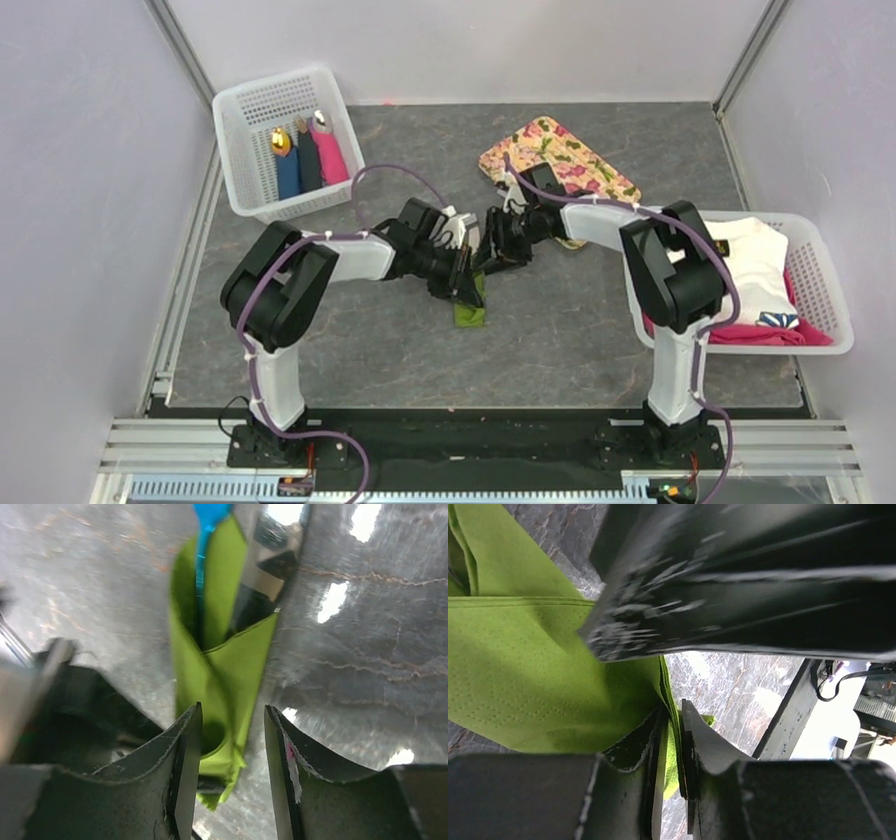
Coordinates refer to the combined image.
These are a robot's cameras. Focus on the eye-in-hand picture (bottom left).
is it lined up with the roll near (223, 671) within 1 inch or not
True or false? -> True
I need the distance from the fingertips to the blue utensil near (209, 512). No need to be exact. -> The blue utensil near (209, 512) is 4 inches away.
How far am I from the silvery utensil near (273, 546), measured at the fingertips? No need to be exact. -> About 3 inches straight-line.
